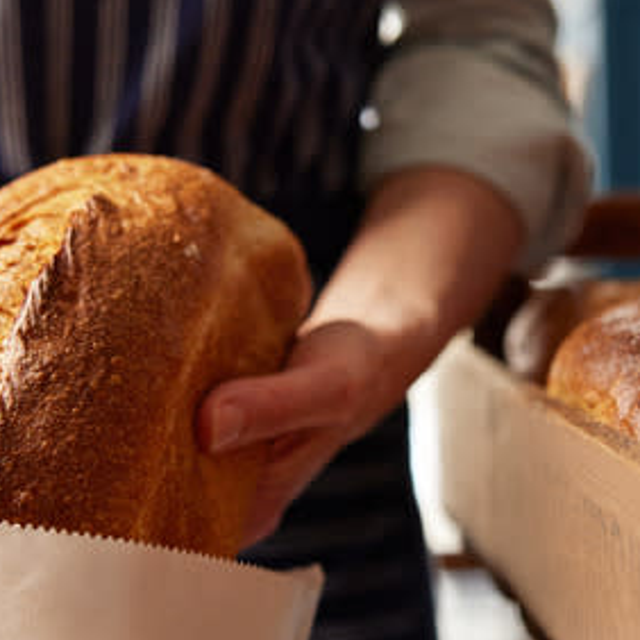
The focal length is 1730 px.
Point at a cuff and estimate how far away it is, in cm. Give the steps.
Location: (482, 137)
Edge pixels: (380, 73), (586, 203)
Size in the image = sqrt((586 - 380)^2 + (203 - 73)^2) = 244 px
Real size ≈ 12.2 cm
Distance from the camera = focal length * real size / size in the image = 1730 * 12.2 / 244 = 86.5 cm
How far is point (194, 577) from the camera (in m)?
0.55
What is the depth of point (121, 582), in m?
0.54
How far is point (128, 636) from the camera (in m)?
0.54
